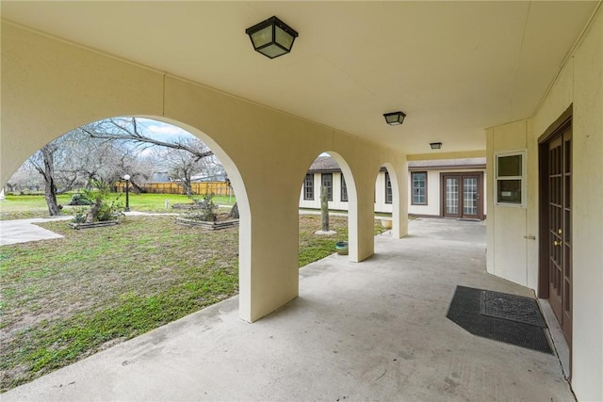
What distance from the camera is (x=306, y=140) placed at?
14.2 ft

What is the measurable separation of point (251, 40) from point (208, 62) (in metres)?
0.59

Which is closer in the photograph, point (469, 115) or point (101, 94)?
point (101, 94)

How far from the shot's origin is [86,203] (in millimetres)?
10945

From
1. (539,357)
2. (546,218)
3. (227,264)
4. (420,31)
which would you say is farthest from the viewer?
(227,264)

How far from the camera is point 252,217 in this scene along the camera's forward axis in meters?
3.43

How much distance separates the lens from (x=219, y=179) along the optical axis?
52.7ft

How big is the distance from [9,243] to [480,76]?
10.7m

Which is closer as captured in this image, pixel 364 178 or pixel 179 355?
pixel 179 355

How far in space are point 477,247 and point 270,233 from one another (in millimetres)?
6328

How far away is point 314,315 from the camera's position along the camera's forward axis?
11.8 ft

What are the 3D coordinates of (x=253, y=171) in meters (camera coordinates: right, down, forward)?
(-0.58, -0.36, 3.44)

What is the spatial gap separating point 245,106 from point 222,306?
2.64 meters

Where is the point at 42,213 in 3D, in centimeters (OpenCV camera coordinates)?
(-1075, 51, 1174)

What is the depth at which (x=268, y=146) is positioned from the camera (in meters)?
3.63

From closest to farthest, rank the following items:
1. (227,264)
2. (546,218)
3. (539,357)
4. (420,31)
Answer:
(420,31) → (539,357) → (546,218) → (227,264)

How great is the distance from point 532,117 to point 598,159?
3.44 metres

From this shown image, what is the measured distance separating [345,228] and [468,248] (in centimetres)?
426

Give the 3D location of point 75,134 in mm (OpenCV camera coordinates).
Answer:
(-6838, -2027, 8562)

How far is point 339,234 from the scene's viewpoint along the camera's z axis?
9.42 m

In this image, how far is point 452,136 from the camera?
232 inches

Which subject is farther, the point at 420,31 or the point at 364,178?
the point at 364,178

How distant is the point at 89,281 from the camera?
16.6ft
